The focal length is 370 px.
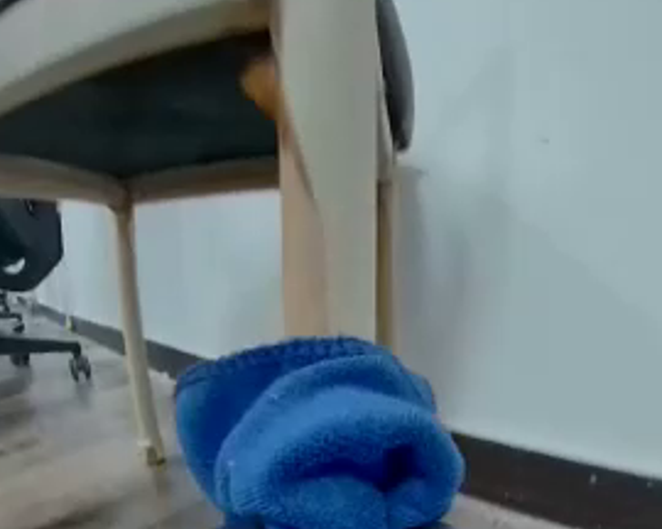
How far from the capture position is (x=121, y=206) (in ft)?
1.515

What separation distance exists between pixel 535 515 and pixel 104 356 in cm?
128.1

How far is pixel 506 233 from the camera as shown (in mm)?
365

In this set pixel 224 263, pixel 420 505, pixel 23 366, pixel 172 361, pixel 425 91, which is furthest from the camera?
pixel 23 366

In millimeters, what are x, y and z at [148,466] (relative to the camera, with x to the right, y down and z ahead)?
(-276, 287, 461)

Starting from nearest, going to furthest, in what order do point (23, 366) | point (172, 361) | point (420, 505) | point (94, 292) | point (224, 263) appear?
point (420, 505)
point (224, 263)
point (172, 361)
point (23, 366)
point (94, 292)

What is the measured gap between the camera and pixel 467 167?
39.1 centimetres

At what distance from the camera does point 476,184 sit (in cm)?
38.4

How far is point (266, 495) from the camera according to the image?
0.255 ft

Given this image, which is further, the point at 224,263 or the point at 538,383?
the point at 224,263

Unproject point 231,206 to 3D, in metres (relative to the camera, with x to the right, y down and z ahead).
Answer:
(-0.177, -0.106, 0.664)

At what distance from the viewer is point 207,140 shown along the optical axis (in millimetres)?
358

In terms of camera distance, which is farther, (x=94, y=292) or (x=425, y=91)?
(x=94, y=292)

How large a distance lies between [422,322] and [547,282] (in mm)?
150

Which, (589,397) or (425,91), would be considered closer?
(589,397)

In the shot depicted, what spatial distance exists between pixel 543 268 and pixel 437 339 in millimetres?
143

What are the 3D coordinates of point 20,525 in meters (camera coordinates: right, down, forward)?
(-0.389, 0.296, 0.304)

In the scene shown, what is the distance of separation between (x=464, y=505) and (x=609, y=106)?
0.454 metres

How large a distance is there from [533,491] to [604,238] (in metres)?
0.276

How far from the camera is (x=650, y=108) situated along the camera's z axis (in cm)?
27.0

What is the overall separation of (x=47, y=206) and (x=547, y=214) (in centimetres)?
102.8

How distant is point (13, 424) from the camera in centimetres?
58.3

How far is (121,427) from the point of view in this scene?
0.595 meters
